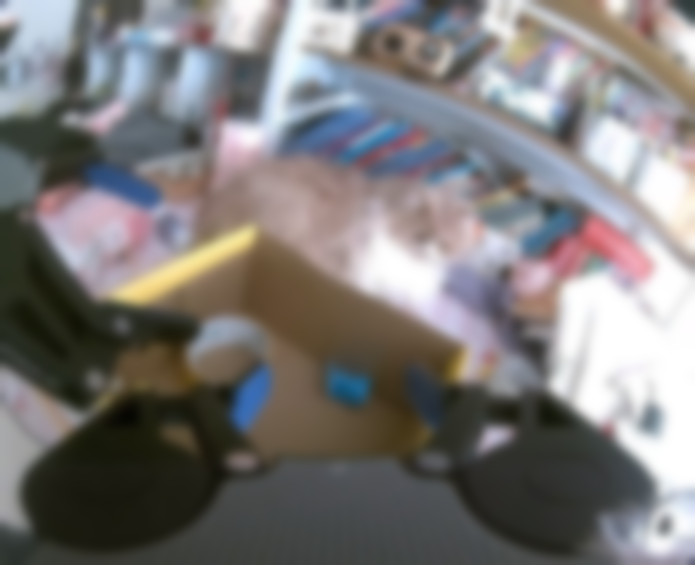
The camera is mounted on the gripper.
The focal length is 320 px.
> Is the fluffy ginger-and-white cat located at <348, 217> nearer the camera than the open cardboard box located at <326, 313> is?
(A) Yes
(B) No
(B)
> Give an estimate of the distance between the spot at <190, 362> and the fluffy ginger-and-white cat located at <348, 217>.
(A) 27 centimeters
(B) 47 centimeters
(A)
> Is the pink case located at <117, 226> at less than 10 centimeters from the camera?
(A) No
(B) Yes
(A)
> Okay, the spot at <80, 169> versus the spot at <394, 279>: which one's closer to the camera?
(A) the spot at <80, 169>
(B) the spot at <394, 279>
(A)
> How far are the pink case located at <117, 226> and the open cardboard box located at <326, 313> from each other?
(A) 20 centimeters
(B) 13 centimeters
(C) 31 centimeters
(C)
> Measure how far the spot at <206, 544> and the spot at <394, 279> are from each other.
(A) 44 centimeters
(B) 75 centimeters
(A)
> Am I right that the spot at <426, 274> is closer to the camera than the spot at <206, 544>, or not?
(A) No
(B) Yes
(A)
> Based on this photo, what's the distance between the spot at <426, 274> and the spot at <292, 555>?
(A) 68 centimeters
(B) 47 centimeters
(B)
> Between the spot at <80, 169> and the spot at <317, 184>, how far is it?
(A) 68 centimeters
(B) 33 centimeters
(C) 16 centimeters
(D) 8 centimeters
(B)
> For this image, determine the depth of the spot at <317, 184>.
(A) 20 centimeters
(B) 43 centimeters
(B)
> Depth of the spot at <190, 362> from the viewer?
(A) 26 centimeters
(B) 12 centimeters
(A)
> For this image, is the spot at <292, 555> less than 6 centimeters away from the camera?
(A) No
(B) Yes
(B)
